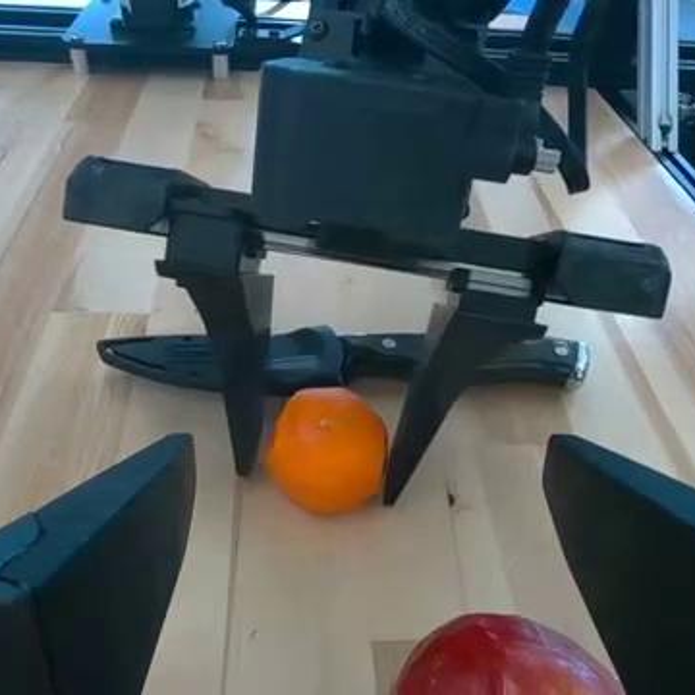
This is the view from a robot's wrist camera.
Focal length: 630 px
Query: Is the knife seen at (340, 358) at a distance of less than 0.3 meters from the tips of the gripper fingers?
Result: yes
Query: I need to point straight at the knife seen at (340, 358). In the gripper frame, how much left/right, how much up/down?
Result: left: 0.004 meters, down: 0.031 meters
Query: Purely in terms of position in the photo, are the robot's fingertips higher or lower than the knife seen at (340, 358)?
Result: lower
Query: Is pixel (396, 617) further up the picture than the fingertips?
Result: no
